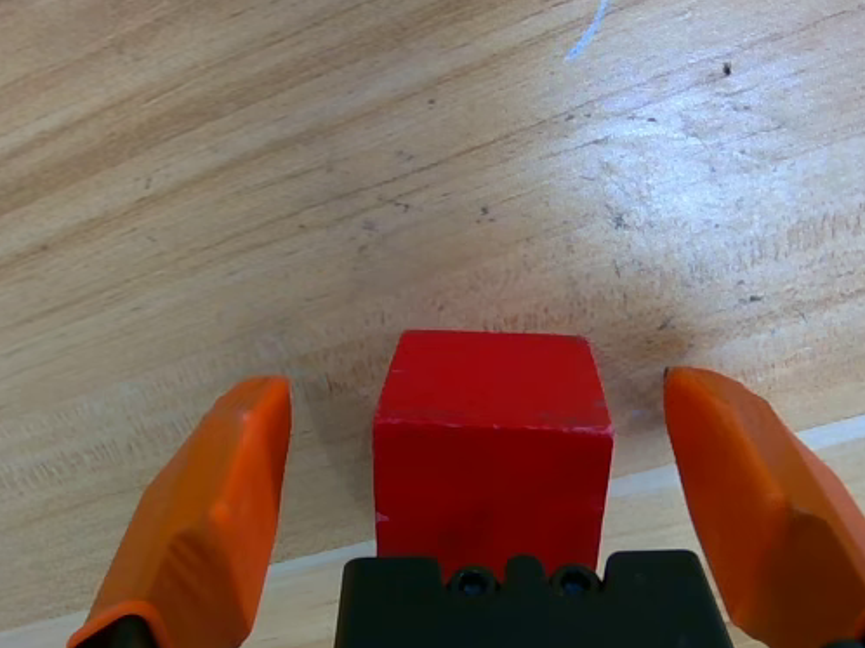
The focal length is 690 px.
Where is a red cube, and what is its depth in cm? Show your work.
Location: (494, 423)
Edges: (374, 455), (610, 455)
Size in the image = 610 - 374 = 236 px
Physical size ≈ 3.8 cm
Depth = focal length * physical size / size in the image = 690 * 3.8 / 236 = 11.1 cm
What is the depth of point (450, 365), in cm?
13.0
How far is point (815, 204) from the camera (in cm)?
13.3
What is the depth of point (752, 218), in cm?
13.5
